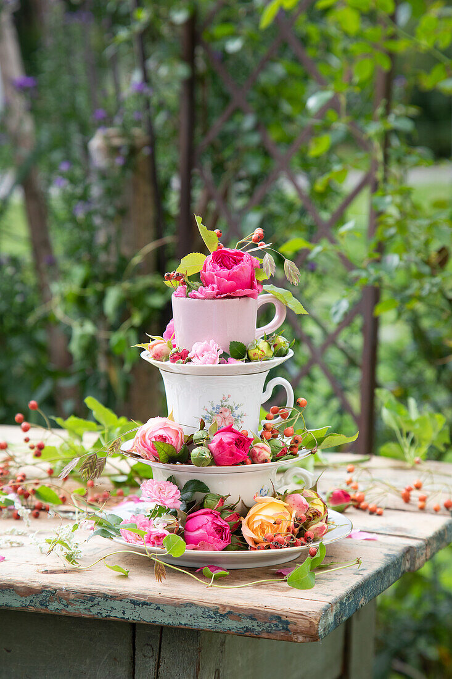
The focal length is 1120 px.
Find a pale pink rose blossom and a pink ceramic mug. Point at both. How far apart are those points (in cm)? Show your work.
Pale pink rose blossom: at (157, 434), depth ~ 98.0 cm
Pink ceramic mug: at (222, 320), depth ~ 99.1 cm
Offset across the image ~ 11.5 cm
Depth offset = 99.1 - 98.0 = 1.1 cm
Distance = sqrt(offset across the image**2 + depth offset**2) = sqrt(11.5**2 + 1.1**2) = 11.6 cm
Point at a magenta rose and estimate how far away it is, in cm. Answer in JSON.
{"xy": [230, 274], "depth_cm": 98.4}
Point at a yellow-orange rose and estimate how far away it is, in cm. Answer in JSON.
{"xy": [266, 520], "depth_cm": 96.4}
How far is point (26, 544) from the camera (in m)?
1.058
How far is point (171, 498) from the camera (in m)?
0.967
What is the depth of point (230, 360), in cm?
98.9
